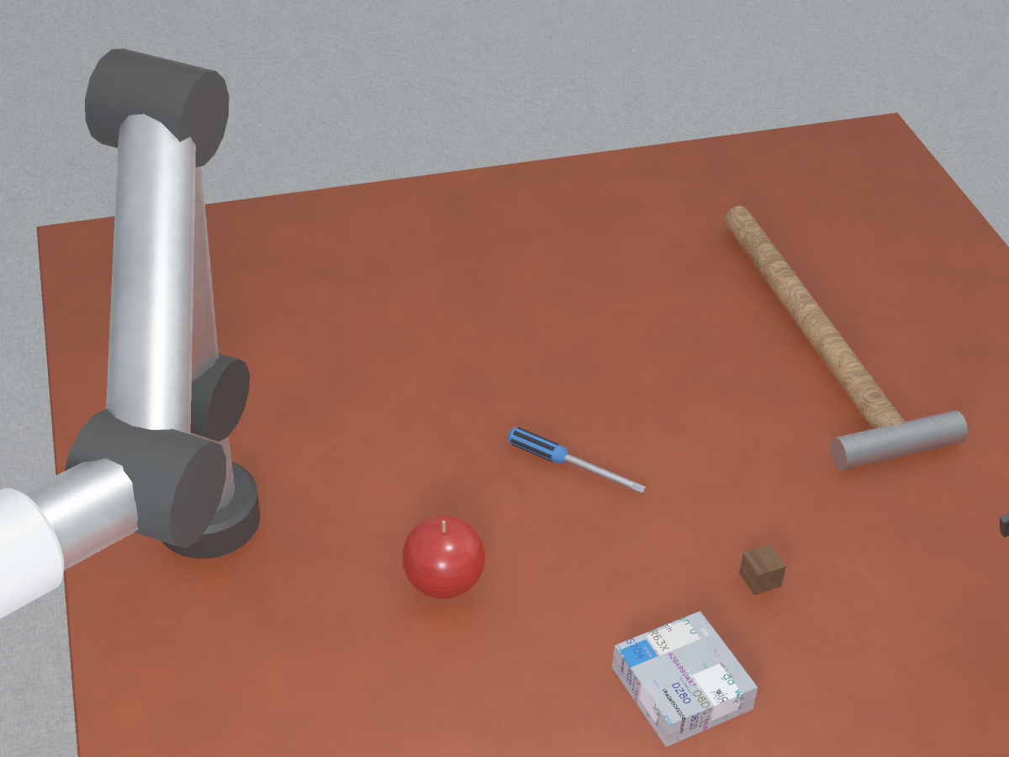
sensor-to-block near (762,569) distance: 1.12 m
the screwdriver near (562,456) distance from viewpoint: 1.22 m
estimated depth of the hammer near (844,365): 1.29 m
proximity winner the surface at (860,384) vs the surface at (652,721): the surface at (652,721)
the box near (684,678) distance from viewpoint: 1.05 m
